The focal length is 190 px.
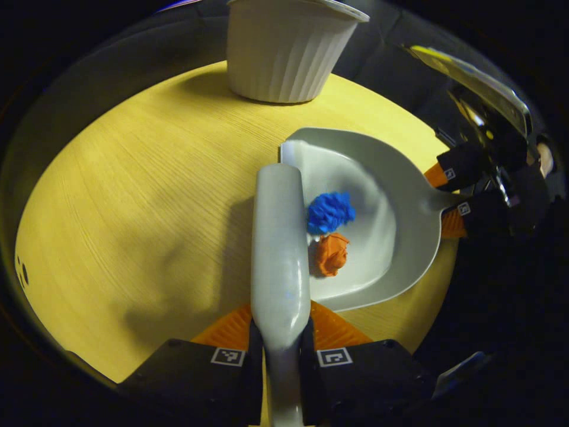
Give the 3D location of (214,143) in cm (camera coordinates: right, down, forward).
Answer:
(-8.9, -10.4, 21.8)

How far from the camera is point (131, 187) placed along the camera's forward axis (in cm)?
18.2

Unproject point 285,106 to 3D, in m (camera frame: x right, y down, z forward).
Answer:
(0.004, -0.193, 0.257)

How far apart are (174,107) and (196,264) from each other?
299mm

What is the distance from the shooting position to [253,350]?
7.3cm

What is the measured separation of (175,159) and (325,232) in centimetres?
20.7

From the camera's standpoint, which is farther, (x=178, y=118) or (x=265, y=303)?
(x=178, y=118)

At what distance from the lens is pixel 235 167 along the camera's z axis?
21.0 cm

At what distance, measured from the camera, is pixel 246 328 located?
94 millimetres

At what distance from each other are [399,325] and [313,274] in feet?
0.49

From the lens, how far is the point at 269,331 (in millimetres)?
91

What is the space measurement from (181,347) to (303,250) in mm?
101

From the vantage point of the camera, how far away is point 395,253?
0.20 metres

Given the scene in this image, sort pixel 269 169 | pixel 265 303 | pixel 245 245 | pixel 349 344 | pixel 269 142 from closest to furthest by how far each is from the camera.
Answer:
1. pixel 349 344
2. pixel 265 303
3. pixel 269 169
4. pixel 245 245
5. pixel 269 142

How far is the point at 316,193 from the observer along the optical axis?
204 mm

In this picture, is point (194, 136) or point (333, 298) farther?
point (194, 136)

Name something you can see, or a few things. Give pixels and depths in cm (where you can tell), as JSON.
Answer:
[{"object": "dustpan", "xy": [374, 237], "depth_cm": 20.0}, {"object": "white ribbed garbage bin", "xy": [284, 50]}, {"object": "small grey broom", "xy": [280, 248], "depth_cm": 11.8}]

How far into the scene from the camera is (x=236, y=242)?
0.18 m
